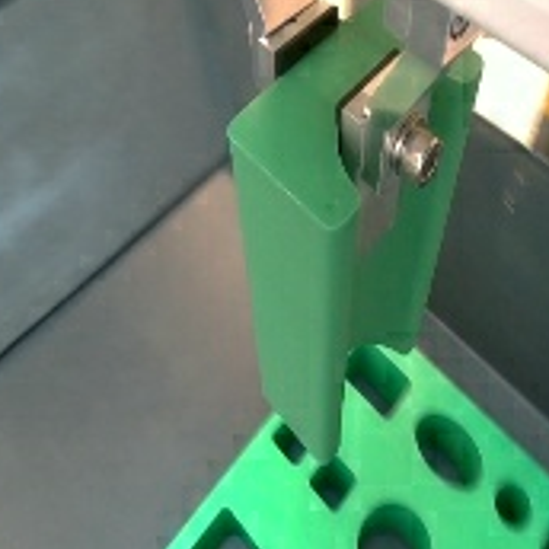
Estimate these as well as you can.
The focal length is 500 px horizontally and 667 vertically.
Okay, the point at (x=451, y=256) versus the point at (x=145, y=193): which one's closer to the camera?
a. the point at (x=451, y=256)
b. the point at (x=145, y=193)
a. the point at (x=451, y=256)
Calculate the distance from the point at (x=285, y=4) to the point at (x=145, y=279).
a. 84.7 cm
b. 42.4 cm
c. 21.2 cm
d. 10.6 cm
b. 42.4 cm
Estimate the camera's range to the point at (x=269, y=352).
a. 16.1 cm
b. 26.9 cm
a. 16.1 cm
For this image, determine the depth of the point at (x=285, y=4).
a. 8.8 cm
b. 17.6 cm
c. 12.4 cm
c. 12.4 cm
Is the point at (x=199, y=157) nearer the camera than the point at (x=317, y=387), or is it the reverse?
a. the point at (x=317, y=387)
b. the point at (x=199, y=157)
a. the point at (x=317, y=387)
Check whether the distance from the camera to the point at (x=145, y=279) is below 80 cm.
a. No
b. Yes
b. Yes
